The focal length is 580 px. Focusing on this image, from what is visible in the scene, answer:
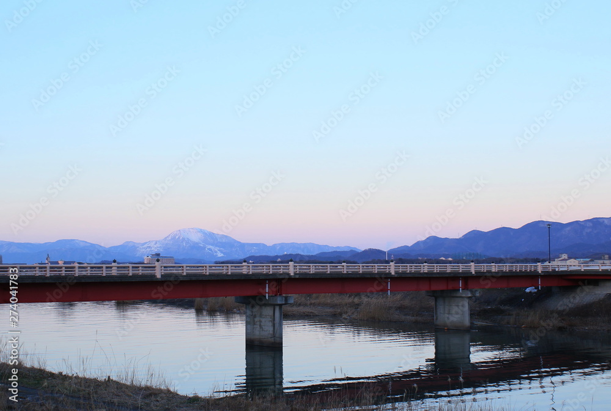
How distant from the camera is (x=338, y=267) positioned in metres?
56.1

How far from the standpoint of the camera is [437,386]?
3562 cm

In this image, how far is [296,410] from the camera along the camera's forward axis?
24.6m

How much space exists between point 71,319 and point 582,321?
59.0 meters

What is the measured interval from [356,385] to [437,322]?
3345cm

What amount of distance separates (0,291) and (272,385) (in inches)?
752

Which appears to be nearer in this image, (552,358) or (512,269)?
(552,358)

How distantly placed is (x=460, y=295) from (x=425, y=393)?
32.8 meters

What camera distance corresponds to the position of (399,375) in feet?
129

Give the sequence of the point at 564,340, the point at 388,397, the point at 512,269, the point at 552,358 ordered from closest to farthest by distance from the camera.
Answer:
the point at 388,397
the point at 552,358
the point at 564,340
the point at 512,269

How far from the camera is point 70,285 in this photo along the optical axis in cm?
4103

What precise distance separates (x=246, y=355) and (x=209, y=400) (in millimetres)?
21445

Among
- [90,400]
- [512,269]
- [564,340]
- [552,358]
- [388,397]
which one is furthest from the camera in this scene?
[512,269]

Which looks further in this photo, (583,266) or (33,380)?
(583,266)

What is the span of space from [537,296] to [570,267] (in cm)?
540

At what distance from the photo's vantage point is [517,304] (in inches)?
2923

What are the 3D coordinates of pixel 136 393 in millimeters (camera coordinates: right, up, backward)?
(-7617, -8470, -26125)

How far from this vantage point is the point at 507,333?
61375 mm

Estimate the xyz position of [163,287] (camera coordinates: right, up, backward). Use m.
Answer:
(-11.15, -6.45, -45.50)

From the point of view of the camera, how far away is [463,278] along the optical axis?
64938 mm

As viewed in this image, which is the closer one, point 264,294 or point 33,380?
point 33,380

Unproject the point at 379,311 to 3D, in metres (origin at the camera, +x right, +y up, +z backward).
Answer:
(9.48, -13.57, -74.62)

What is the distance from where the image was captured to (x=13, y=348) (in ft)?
127
